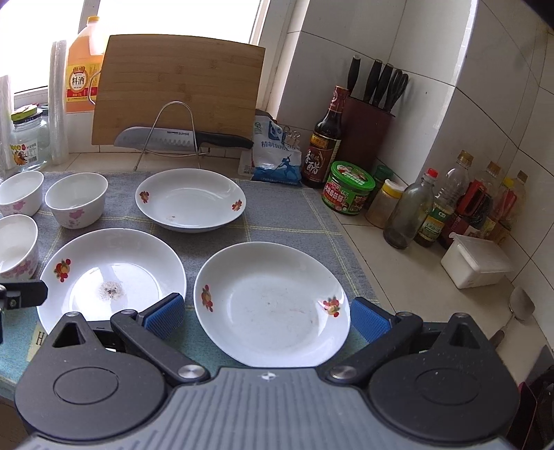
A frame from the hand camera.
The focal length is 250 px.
Question: Between the spot at (68,301) and the large plate seen at (110,277), how far is it?
Answer: around 0.065 m

Question: What's the distance to the large plate seen at (110,277) from the camera position?
Answer: around 0.273 m

Question: Depth of the spot at (68,301) from the viewer?
Answer: around 0.226 m

Question: What's the distance from my viewpoint to the spot at (98,89)?
Answer: around 0.387 m

Question: Check: the spot at (233,313) nearer than 0.47 m to camera?
Answer: yes

Question: Tell me if the spot at (101,310) is farther away than the spot at (435,48).
Answer: no

